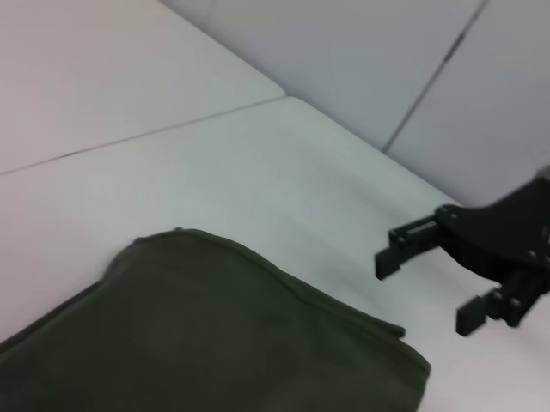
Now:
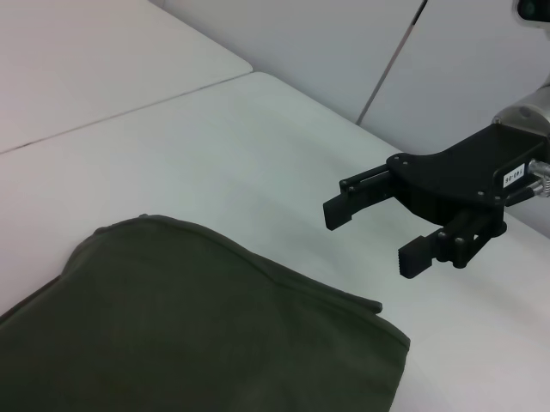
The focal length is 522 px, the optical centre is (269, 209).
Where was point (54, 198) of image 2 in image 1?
[99, 207]
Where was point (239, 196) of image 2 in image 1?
[269, 216]
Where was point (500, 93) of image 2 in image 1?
[528, 130]
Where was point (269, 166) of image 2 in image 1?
[298, 189]
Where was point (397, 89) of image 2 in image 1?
[425, 121]
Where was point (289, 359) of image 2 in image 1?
[314, 376]
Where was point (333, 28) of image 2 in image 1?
[366, 59]
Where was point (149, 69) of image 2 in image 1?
[188, 89]
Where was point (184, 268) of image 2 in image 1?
[217, 281]
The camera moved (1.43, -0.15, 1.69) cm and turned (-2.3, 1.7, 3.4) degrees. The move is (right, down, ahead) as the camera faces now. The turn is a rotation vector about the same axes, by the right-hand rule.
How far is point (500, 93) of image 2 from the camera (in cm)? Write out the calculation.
Match in image 1: (528, 130)
Lens distortion: small
Corrected for the turn = (528, 130) rotated by (2.3, -1.7, -3.4) degrees = (505, 95)
Shift in x = 505 − 500 = 5 px, too small to triangulate
Estimated depth ≈ 70.3 cm
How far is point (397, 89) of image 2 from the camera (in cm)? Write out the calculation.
Match in image 1: (425, 121)
Lens distortion: small
Corrected for the turn = (425, 121) rotated by (2.3, -1.7, -3.4) degrees = (403, 91)
Shift in x = 403 − 397 = 6 px, too small to triangulate
Estimated depth ≈ 76.1 cm
